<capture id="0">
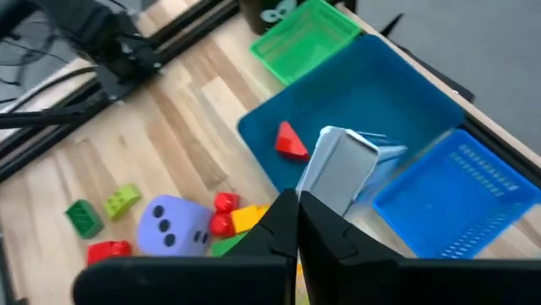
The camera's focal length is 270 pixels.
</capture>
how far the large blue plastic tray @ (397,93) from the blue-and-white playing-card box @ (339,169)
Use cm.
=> Roughly 37.5 cm in a straight line.
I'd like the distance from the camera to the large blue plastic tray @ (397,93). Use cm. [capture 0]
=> I'd say 43.8 cm.
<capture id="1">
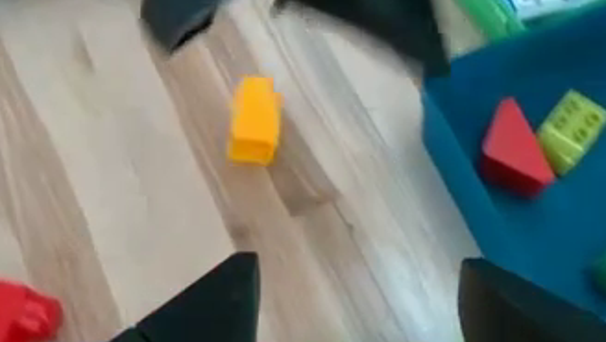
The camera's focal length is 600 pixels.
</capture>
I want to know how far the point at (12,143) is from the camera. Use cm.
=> It's 44.2 cm away.
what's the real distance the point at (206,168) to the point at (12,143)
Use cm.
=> Around 14.7 cm.
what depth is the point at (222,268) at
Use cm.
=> Maybe 9.7 cm.
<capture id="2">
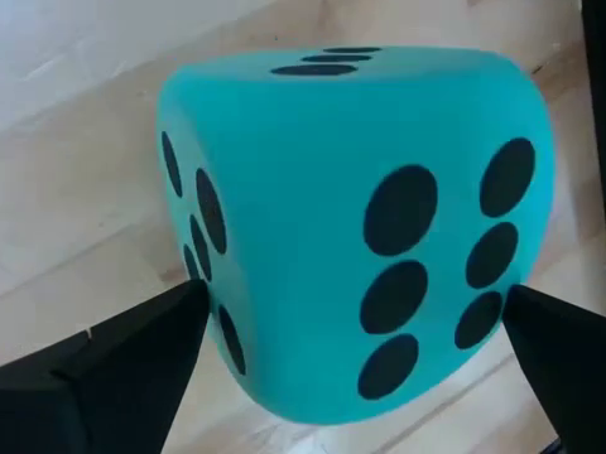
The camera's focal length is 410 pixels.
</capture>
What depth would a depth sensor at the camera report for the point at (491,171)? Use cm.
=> About 7.9 cm from the camera.
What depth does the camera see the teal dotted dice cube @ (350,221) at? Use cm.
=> Somewhere near 7.0 cm.
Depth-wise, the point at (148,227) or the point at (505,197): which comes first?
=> The point at (505,197) is in front.
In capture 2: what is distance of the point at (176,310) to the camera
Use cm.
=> Depth: 8.9 cm.
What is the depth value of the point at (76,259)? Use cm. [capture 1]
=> Close to 40.7 cm.
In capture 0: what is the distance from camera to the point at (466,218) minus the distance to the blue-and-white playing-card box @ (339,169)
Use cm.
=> The point at (466,218) is farther by 23.8 cm.
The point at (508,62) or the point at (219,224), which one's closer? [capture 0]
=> That would be the point at (219,224).
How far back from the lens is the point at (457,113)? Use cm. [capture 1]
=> Depth: 44.3 cm.
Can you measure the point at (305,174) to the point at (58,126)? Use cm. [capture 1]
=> It's about 18.9 cm.
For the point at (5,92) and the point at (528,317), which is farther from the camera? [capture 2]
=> The point at (5,92), I'd say.
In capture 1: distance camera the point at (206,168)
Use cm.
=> It's about 43.3 cm away.
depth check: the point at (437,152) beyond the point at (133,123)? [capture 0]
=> no
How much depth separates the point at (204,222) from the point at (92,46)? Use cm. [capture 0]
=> About 5.8 cm.
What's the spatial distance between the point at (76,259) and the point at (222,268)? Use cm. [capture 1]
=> Around 34.3 cm, point to point.
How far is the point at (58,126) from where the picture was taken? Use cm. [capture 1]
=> Roughly 44.7 cm.
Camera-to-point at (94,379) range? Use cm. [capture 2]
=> The camera is 6.3 cm from the point at (94,379).
